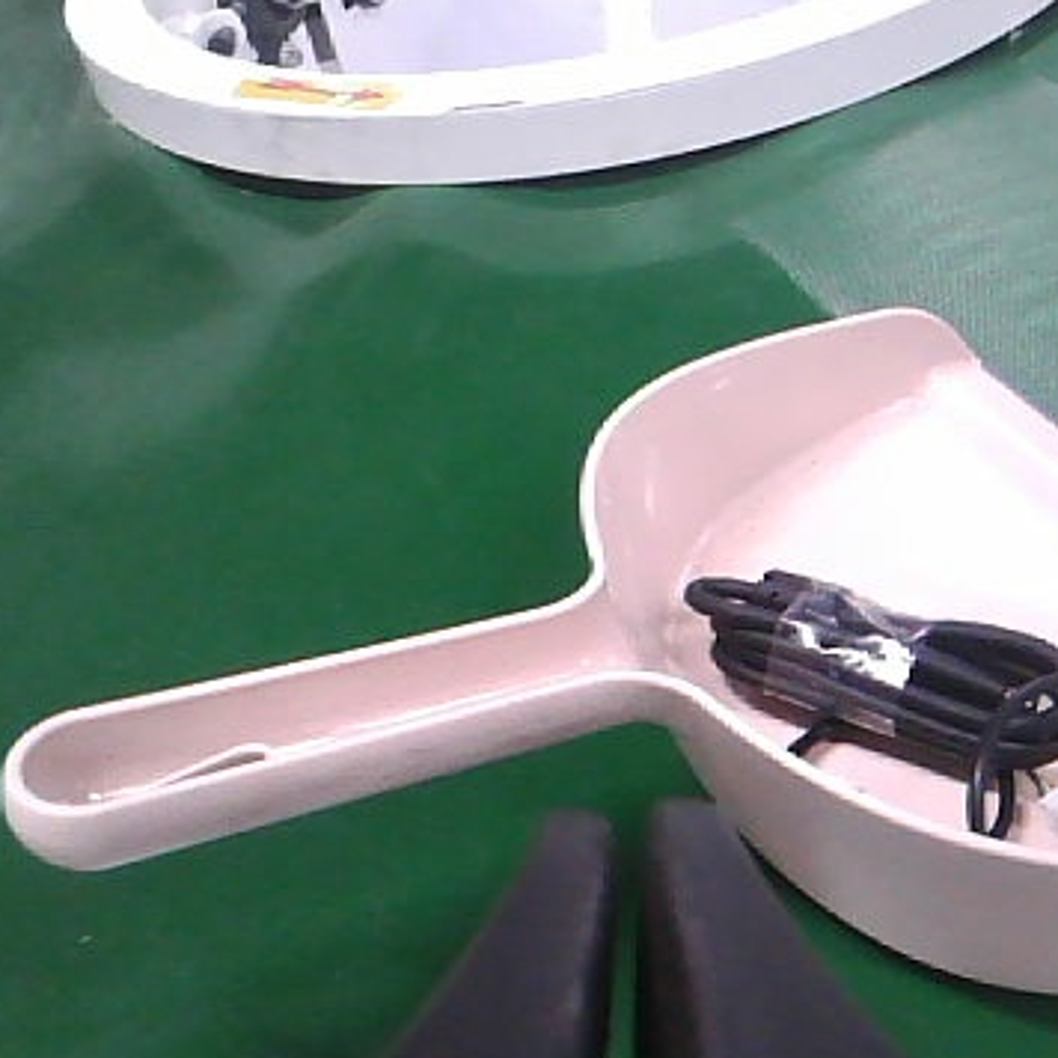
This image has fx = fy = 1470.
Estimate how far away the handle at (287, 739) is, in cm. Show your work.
Physical size ≈ 12.5 cm
Endpoints: (4, 810), (627, 654)
Size in pixels = √((627 - 4)² + (810 - 654)²) = 642 px
Distance = focal length · physical size / size in pixels = 1470 · 12.5 / 642 = 28.6 cm
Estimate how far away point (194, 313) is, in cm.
57.8
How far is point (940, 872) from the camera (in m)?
0.271
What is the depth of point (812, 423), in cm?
43.9
